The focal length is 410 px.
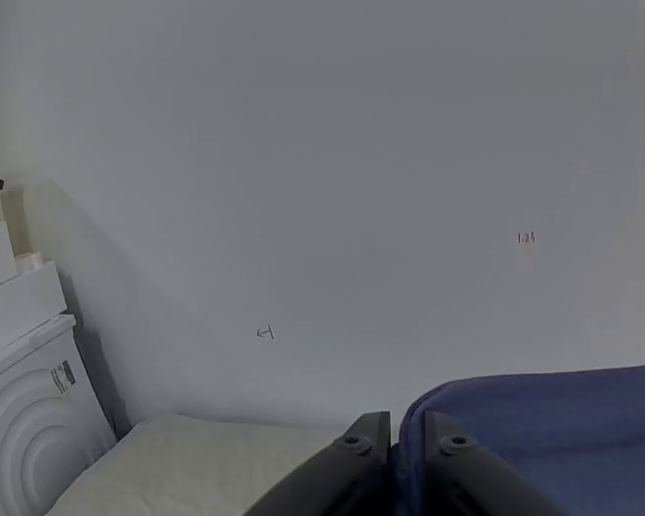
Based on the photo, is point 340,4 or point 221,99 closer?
point 340,4

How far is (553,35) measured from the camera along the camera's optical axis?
670 mm

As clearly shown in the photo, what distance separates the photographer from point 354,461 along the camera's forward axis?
3.38 inches

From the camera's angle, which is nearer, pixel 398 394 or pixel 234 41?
pixel 234 41

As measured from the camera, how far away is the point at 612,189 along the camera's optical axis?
0.718 m

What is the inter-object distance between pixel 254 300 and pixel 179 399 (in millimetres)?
463

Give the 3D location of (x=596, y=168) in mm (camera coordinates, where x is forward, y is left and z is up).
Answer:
(718, -572, 189)

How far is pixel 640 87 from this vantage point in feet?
2.099

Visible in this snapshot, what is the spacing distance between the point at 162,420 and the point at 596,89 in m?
1.413

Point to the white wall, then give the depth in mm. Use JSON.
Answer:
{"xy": [388, 60], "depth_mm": 784}

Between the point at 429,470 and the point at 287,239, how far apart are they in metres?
0.880

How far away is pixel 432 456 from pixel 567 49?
89.3 cm

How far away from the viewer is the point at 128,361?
1218 millimetres

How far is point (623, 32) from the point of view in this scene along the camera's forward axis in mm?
618

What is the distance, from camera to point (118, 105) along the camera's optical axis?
0.992m

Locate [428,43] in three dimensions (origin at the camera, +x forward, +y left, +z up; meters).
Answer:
(0.751, -0.204, 0.447)

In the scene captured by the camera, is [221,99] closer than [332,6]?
No

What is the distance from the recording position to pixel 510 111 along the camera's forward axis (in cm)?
74.2
